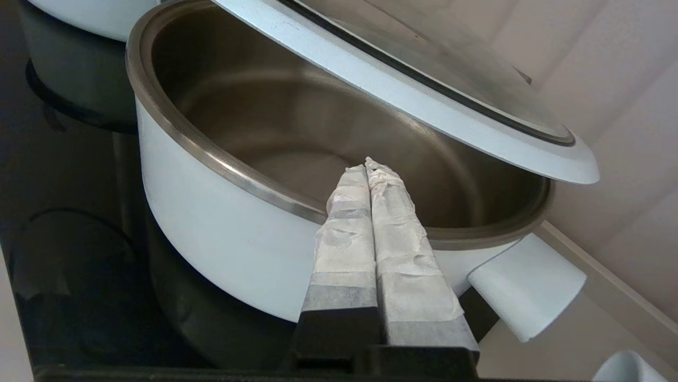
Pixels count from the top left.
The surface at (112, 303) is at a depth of 19.7 cm.
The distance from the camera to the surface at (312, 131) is 33.7 cm.
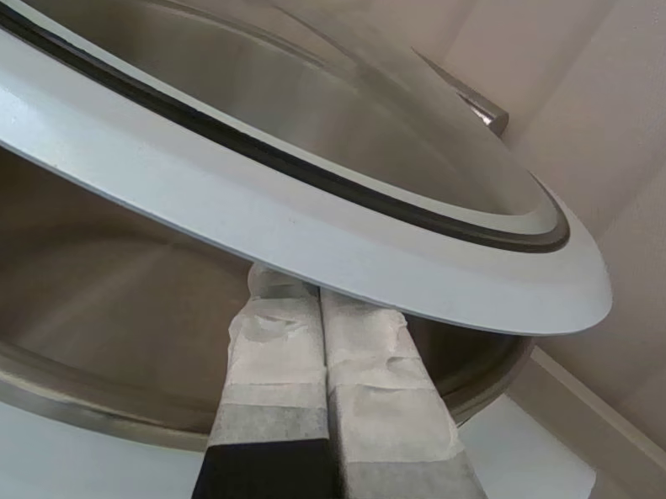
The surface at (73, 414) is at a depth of 10.3 cm.
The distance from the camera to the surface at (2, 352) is 10.4 cm.
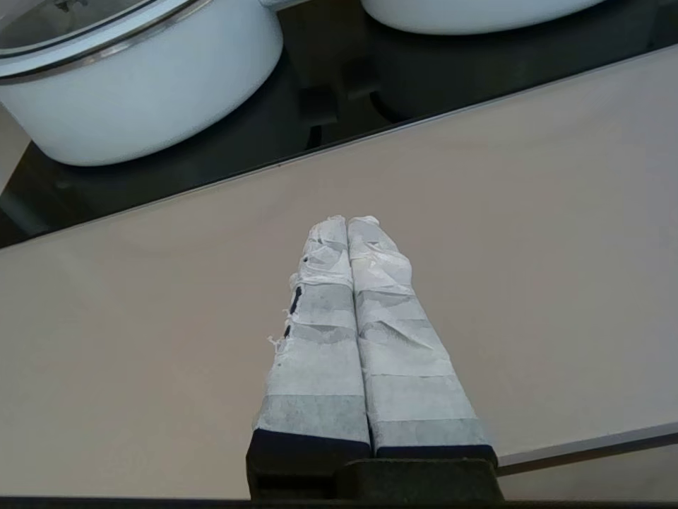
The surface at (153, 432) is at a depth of 25.7 cm.
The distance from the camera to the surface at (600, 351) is 23.6 cm.
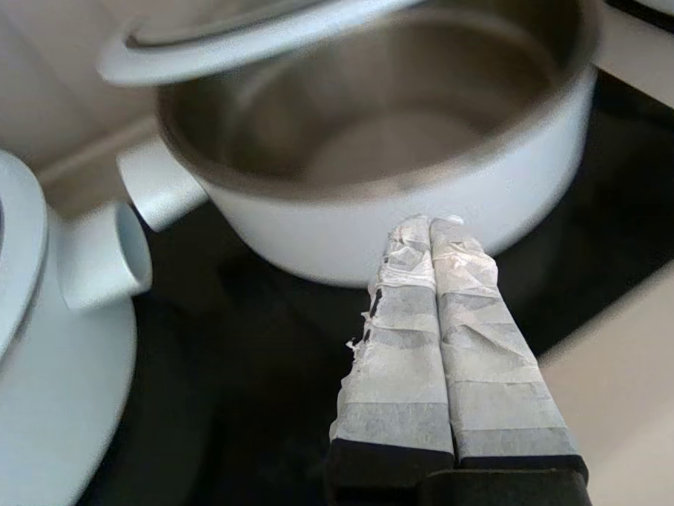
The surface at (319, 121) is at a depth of 46.8 cm.
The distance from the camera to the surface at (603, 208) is 34.4 cm.
